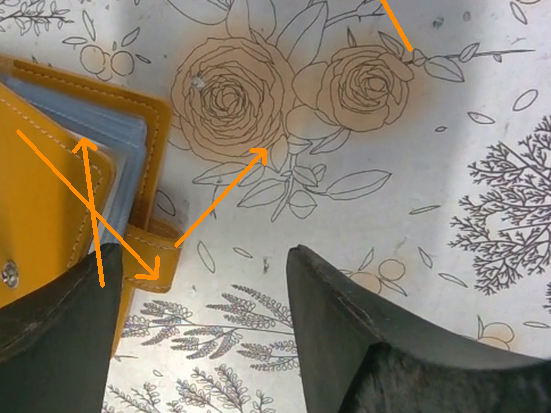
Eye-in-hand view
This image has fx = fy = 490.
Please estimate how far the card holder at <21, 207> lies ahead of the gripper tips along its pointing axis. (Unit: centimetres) 0.8 centimetres more.
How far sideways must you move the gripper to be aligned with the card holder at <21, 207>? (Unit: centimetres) Probably 5.3 centimetres to the left.
